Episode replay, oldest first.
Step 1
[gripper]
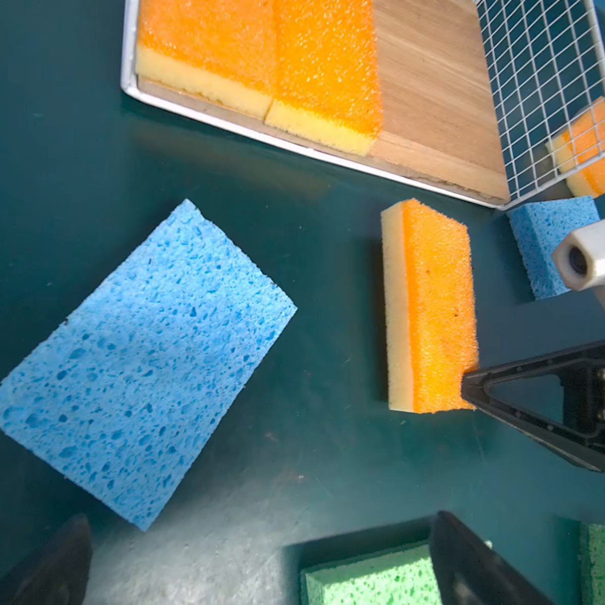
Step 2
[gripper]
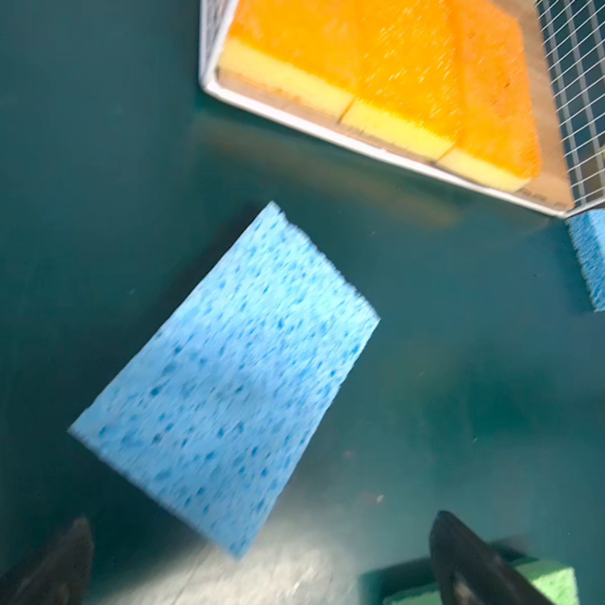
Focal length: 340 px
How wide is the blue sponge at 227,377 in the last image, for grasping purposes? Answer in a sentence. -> I'd estimate 7 cm.
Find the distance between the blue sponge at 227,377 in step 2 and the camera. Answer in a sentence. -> I'd estimate 13 cm.
